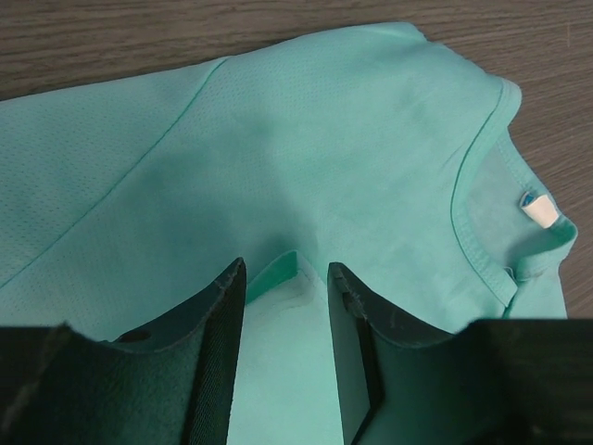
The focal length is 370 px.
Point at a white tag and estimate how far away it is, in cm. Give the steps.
Position in the image: (539, 213)
Edge pixels: (530, 218), (551, 197)
Size in the image = √((551 - 530)² + (218 - 197)²) = 30 px
Real size ≈ 1.8 cm
Distance from the camera = focal length · real size / size in the image = 370 · 1.8 / 30 = 22.2 cm
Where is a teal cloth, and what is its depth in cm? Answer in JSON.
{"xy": [278, 352], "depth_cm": 17.2}
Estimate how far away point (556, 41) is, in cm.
23.2
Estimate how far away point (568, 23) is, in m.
0.235
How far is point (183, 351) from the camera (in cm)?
6.0
